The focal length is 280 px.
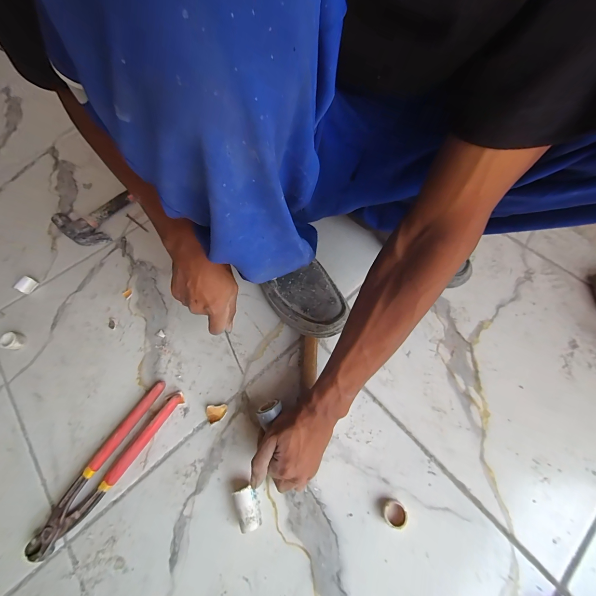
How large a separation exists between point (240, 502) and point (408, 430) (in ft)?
0.767

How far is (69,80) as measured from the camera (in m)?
0.136

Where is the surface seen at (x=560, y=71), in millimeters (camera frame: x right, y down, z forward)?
(142, -123, 150)

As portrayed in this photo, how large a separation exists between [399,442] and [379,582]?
14.5 cm

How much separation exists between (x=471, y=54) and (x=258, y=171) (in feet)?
0.468

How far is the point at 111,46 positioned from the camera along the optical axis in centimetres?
9.2

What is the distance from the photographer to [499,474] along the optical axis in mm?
351

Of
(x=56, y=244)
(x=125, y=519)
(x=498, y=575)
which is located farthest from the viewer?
(x=56, y=244)

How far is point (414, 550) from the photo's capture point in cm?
32.0

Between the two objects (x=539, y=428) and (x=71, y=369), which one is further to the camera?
(x=71, y=369)

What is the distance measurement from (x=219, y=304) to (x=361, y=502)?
0.299m

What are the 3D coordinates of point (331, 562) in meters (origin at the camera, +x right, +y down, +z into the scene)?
(0.039, 0.303, 0.318)

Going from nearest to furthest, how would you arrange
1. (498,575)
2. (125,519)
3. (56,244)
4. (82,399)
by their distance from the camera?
(498,575)
(125,519)
(82,399)
(56,244)

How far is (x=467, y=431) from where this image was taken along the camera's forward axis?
37.3cm

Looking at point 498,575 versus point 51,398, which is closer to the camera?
point 498,575

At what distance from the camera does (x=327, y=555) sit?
322 millimetres

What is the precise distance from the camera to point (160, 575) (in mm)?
318

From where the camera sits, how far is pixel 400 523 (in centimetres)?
32.4

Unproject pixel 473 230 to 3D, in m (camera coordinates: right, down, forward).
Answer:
(0.142, -0.055, 0.224)

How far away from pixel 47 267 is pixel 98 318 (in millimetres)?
170

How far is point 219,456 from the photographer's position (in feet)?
1.223

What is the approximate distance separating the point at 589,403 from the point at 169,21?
0.581 m

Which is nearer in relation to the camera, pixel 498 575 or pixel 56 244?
pixel 498 575
